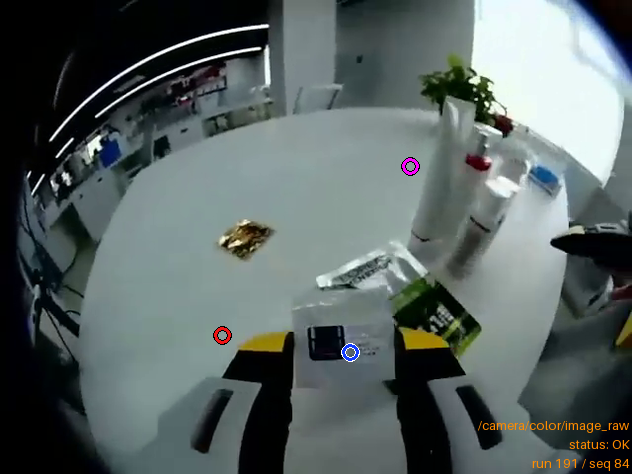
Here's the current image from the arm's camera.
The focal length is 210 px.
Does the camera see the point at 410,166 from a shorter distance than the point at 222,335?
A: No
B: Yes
A

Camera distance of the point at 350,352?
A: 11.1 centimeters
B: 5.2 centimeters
A

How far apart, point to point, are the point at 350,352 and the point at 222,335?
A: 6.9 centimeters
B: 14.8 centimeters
B

